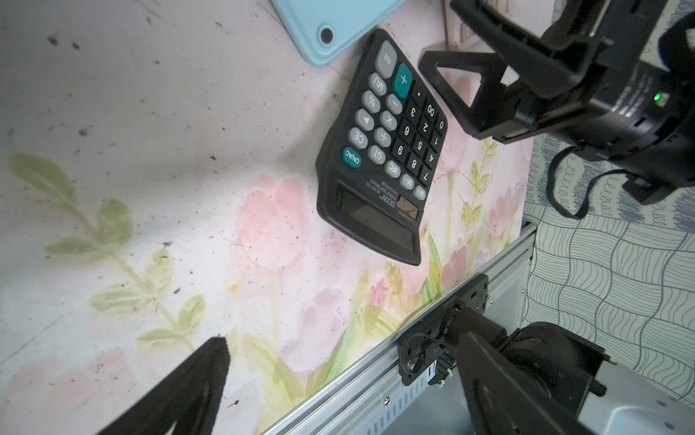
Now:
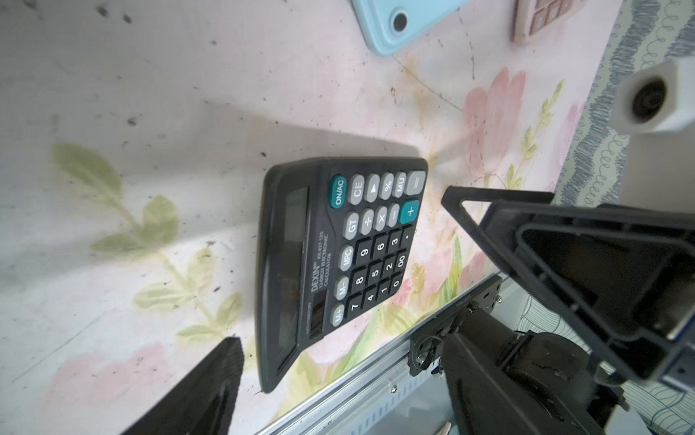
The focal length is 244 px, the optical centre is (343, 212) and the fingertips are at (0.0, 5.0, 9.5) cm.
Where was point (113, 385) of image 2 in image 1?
[72, 395]
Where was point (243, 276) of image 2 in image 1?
[203, 277]
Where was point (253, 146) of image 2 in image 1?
[202, 150]
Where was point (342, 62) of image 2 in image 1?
[282, 74]
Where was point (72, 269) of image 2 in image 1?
[27, 271]
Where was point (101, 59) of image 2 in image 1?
[52, 80]
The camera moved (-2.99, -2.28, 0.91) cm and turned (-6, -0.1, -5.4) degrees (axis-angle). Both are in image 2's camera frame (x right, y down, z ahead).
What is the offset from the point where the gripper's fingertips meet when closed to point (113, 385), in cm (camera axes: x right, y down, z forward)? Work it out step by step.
Same point in image 1: (72, 395)
Lens distortion: small
With the camera's turn undone = (72, 395) rotated by (6, 0.1, 5.4) degrees = (76, 334)
Shift in y = 334 - 385 = -51 px
Pixels from centre = 334 - 212 = 122 px
Depth = (focal length * move down - pixels from centre * move ahead) / shift = (244 * (-2.28) - 122 * 0.91) / (-51) = (-556.32 - 111.02) / (-51) = -667.34 / (-51) = 13.1 cm
Right of the camera ≈ -12.3 cm
Down from the camera ≈ 8.7 cm
From the fingertips = (right, down, depth) - fingertips = (-12.3, 8.7, 13.1) - (0.0, 5.0, 9.5) = (-12.3, 3.7, 3.6) cm
Would closing now pinch that exact spot? no
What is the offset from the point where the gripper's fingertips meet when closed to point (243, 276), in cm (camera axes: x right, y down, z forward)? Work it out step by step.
Same point in image 1: (203, 277)
Lens distortion: small
With the camera's turn undone = (203, 277) rotated by (6, 0.1, 5.4) degrees = (202, 237)
Shift in x = 202 - 243 = -41 px
Pixels from centre = 202 - 343 = -141 px
Depth = (focal length * move right - pixels from centre * move ahead) / shift = (244 * (-2.99) - (-141) * 0.91) / (-41) = (-729.56 - (-128.31)) / (-41) = -601.25 / (-41) = 14.7 cm
Right of the camera ≈ -6.0 cm
Down from the camera ≈ 3.6 cm
From the fingertips = (right, down, depth) - fingertips = (-6.0, 3.6, 14.7) - (0.0, 5.0, 9.5) = (-6.0, -1.4, 5.2) cm
Would closing now pinch that exact spot? no
